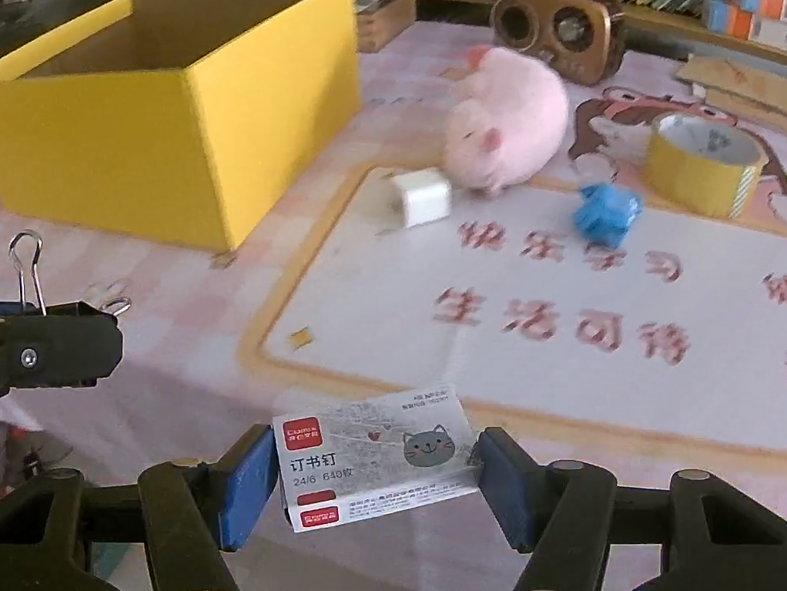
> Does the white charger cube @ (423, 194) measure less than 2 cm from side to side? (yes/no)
No.
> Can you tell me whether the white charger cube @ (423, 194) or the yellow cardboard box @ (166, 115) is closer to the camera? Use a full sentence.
Between the yellow cardboard box @ (166, 115) and the white charger cube @ (423, 194), the nearer to the camera turns out to be the yellow cardboard box.
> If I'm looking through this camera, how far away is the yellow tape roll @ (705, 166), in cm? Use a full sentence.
From the viewpoint of this photo, the yellow tape roll @ (705, 166) is 32.4 cm away.
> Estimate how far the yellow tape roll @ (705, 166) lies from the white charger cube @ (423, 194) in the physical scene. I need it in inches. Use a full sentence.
The vector from the white charger cube @ (423, 194) to the yellow tape roll @ (705, 166) has a length of 7.5 in.
